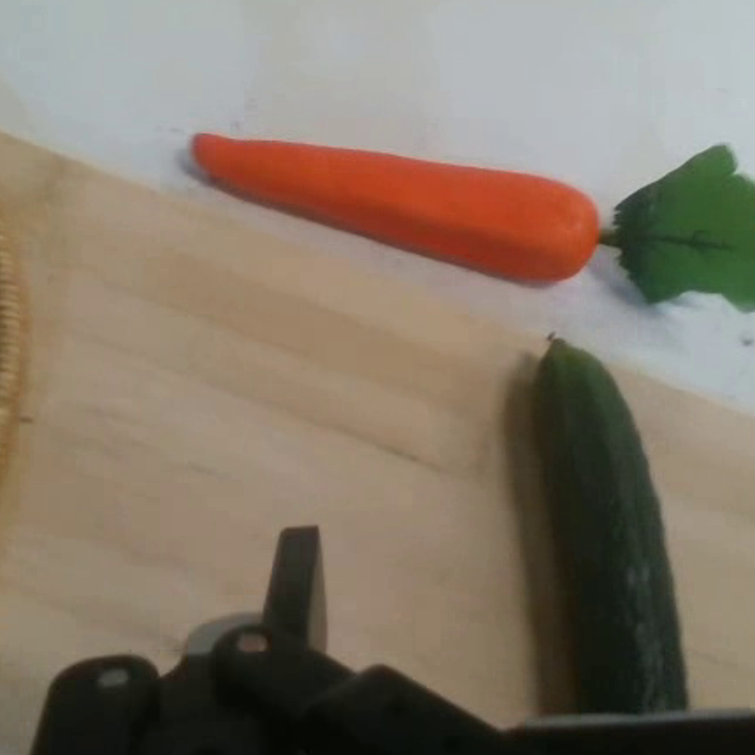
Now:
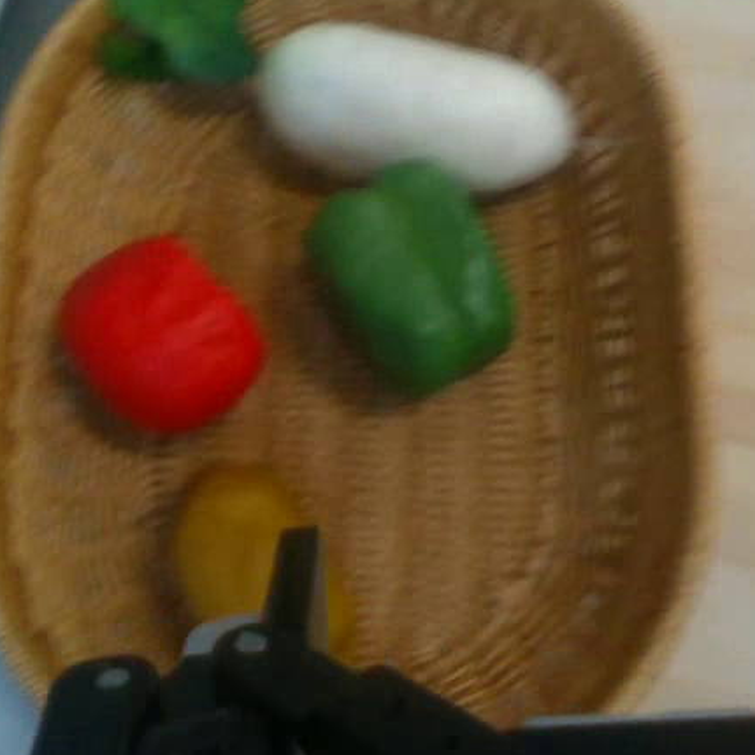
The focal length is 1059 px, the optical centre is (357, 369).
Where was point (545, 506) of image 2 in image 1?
out of view
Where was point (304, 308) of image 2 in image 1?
out of view
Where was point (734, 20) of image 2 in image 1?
[202, 256]
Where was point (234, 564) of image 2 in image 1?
out of view
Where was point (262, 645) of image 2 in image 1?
on the gripper
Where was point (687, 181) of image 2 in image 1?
out of view
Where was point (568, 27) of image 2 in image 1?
out of view
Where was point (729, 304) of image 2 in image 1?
[92, 592]
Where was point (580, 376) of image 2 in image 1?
out of view
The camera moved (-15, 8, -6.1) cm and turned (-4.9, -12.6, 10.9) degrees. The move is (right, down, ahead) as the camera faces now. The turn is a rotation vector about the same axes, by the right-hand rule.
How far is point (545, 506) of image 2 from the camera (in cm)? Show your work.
Same point in image 1: out of view, so can't triangulate
Estimated depth: about 41.9 cm
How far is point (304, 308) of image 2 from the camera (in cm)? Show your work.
Same point in image 1: out of view, so can't triangulate
Estimated depth: about 45.5 cm
